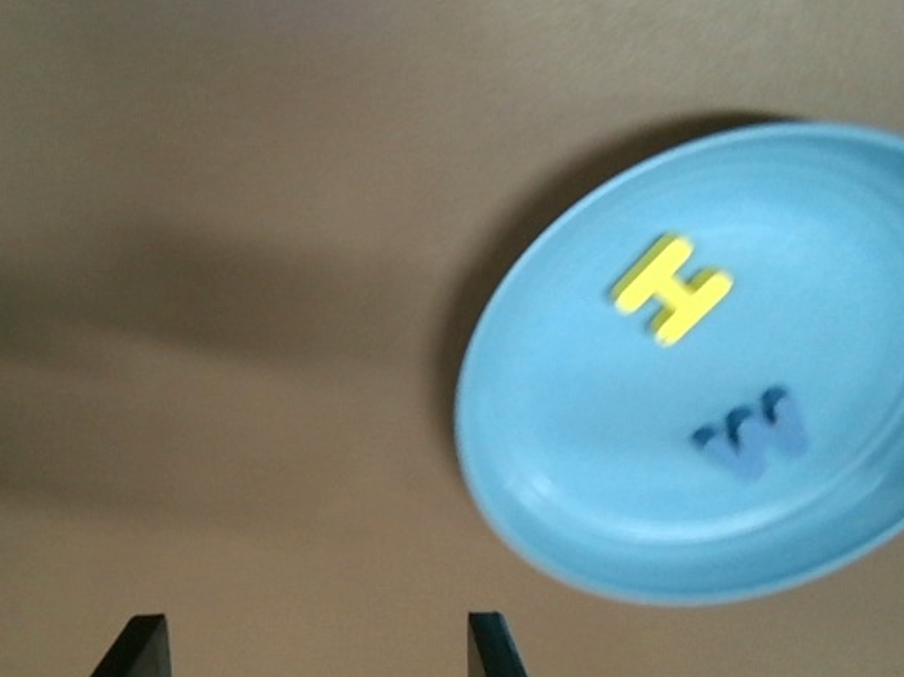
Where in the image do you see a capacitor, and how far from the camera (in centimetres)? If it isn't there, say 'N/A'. N/A
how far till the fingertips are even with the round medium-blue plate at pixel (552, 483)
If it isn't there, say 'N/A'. Along the gripper's pointing direction, the round medium-blue plate at pixel (552, 483) lies ahead of the fingertips by 13.8 cm.
